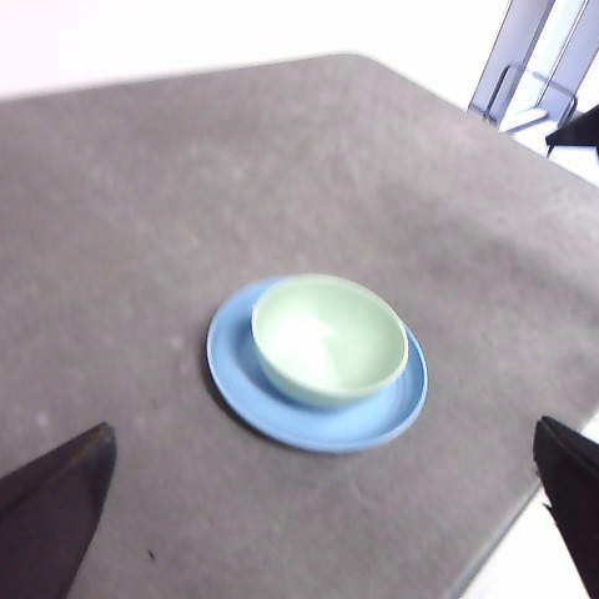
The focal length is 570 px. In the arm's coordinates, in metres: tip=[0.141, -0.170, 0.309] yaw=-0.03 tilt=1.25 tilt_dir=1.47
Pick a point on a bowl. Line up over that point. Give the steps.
Bowl: at (328, 340)
Spot straight below the gripper: below the picture
Error right in the picture ≈ 0.053 m
Error up in the picture ≈ 0.320 m
Picture right, in the arm's axes = (cos(yaw), sin(yaw)) = (cos(-0.03), sin(-0.03)) = (1.000, -0.030)
Picture up, in the arm's axes = (-sin(yaw), cos(yaw)) = (0.030, 1.000)
Move = error right × picture right + error up × picture up = 0.053 × (1.000, -0.030) + 0.320 × (0.030, 1.000) = (0.063, 0.318) m
Target = tip + move = (0.141, -0.170) + (0.063, 0.318) = (0.204, 0.148) m
Length of the move = √(0.063² + 0.318²) = 0.324 m
Lined up before the move (within 0.02 m)? 0.324 ≥ 0.02, so no
